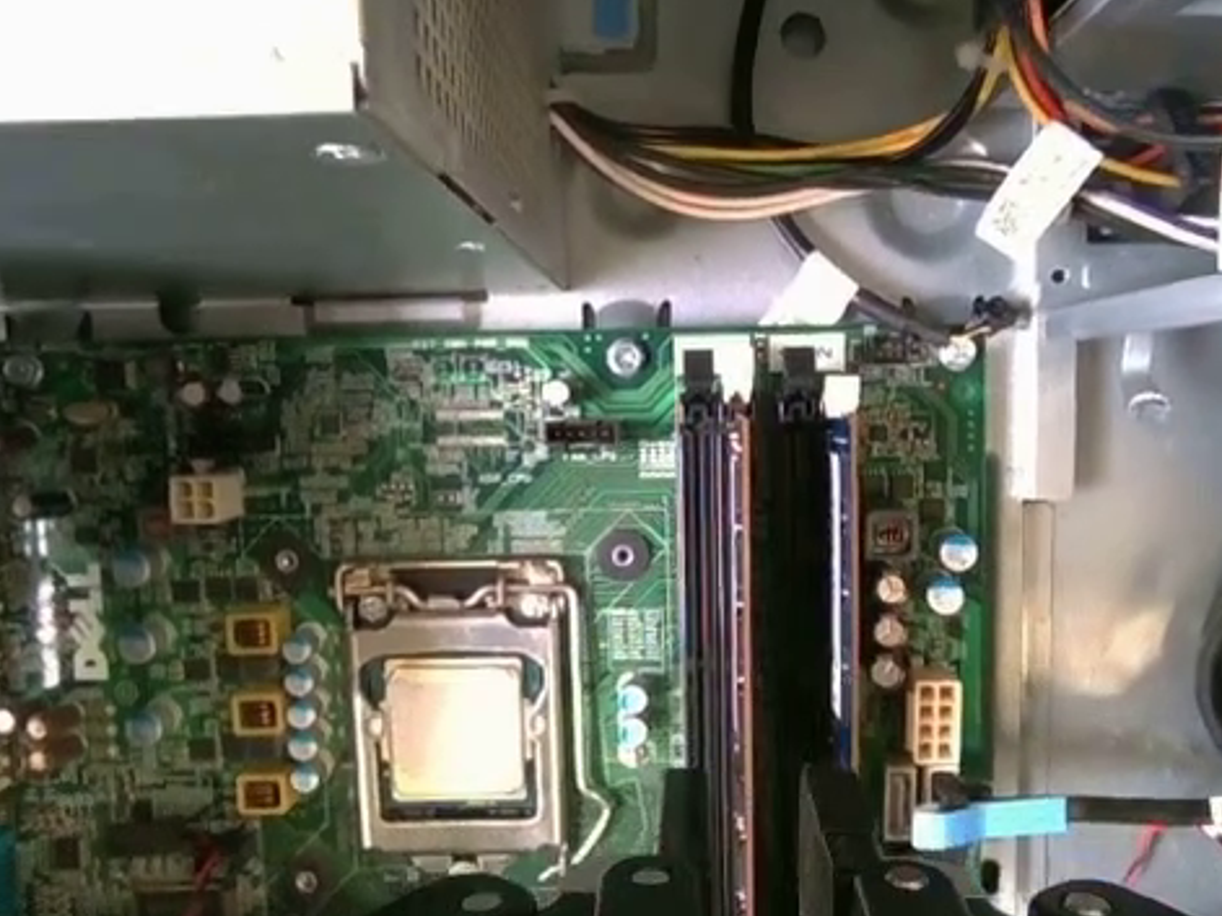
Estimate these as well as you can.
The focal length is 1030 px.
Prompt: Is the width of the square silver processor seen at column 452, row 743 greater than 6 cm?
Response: No.

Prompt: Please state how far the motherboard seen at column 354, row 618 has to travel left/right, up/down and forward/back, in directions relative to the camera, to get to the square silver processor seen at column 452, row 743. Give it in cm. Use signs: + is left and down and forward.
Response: -2.2, 2.8, 0.1

